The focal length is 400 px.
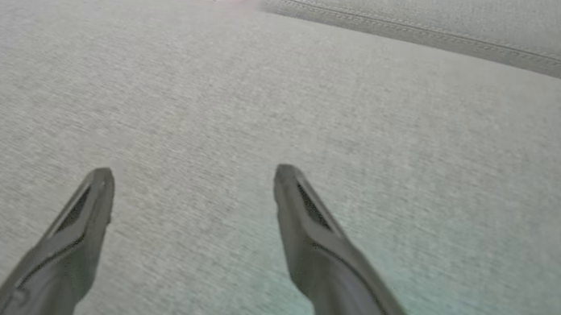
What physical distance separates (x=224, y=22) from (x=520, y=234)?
216mm

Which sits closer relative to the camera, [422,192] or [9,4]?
[422,192]

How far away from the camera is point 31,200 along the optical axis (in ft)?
0.44

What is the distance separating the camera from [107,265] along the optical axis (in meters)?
0.12

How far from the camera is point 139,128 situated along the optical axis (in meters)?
0.17

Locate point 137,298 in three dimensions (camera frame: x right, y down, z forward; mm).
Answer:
(-43, 43, 116)

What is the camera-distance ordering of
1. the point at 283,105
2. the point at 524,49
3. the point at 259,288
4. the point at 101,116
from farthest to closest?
the point at 524,49 → the point at 283,105 → the point at 101,116 → the point at 259,288

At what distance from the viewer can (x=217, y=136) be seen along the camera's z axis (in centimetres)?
17.6

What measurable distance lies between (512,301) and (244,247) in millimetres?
84

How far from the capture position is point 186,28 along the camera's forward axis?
0.877ft

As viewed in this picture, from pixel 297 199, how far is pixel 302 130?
9.6 centimetres

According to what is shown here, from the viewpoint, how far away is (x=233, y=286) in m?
0.12

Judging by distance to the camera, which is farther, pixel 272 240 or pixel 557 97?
pixel 557 97

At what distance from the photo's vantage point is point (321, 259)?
83 millimetres

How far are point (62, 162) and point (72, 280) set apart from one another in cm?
9.2

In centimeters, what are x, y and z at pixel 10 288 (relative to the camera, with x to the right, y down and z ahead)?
(-4.6, 2.3, 6.1)

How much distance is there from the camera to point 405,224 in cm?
15.7

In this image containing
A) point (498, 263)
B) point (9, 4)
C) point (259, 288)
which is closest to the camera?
point (259, 288)

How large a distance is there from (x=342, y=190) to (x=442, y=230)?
1.44 inches

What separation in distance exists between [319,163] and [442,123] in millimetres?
76

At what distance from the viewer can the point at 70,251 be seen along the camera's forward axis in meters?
0.07

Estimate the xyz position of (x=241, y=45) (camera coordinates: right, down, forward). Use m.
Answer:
(-0.025, -0.073, 0.256)

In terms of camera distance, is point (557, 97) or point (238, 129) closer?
point (238, 129)
